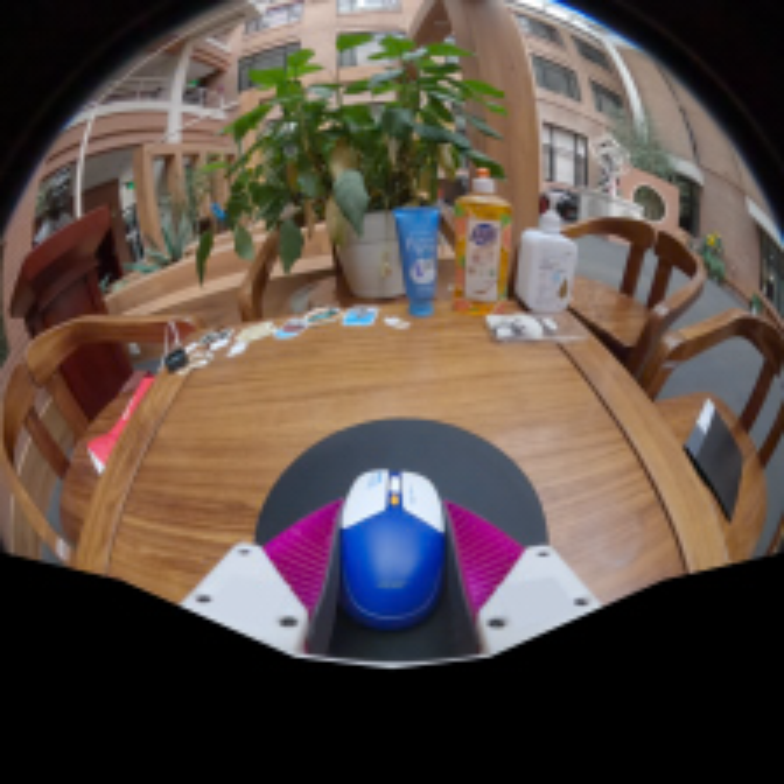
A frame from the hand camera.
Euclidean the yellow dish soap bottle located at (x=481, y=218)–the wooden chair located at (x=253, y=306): 23.8 in
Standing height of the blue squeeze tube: 6.0 in
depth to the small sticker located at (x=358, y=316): 17.9 in
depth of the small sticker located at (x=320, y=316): 18.4 in
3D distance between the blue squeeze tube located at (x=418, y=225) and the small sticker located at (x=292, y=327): 9.4 in
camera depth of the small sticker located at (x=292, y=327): 17.5 in
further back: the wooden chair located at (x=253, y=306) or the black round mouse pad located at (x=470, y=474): the wooden chair
